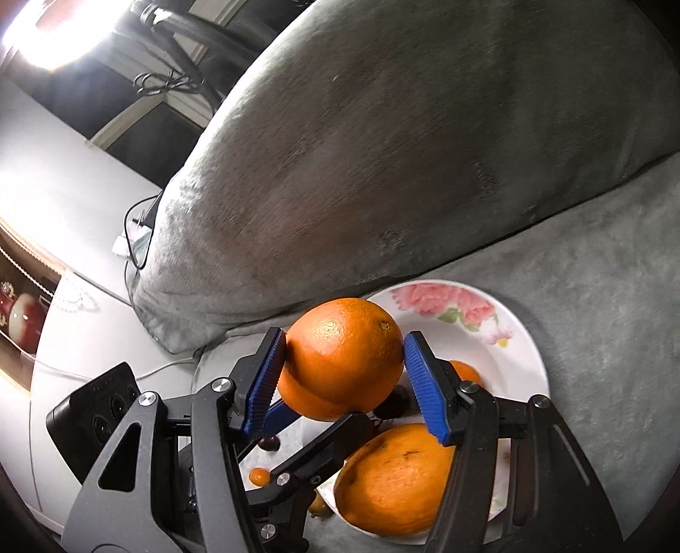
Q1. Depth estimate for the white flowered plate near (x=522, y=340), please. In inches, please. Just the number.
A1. 4.2

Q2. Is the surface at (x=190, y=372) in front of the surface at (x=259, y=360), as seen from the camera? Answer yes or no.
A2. no

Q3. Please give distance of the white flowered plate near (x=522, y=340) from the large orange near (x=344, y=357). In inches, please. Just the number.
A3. 3.6

